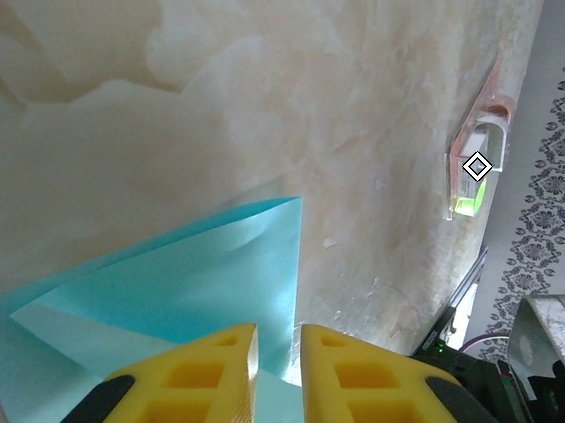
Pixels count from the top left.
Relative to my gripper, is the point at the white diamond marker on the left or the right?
right
